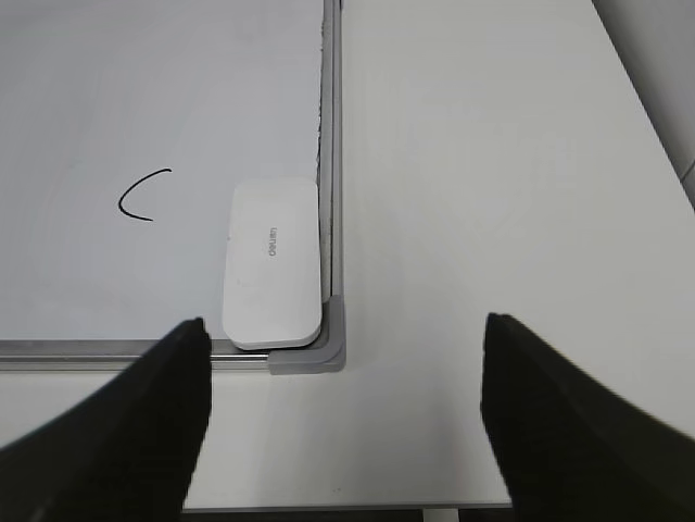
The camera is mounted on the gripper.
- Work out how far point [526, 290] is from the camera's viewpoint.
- 363 millimetres
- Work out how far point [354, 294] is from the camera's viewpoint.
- 363 millimetres
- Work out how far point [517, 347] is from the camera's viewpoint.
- 100 millimetres
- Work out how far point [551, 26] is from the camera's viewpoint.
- 559 millimetres
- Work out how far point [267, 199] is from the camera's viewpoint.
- 383 millimetres
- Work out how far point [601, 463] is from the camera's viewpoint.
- 69 millimetres
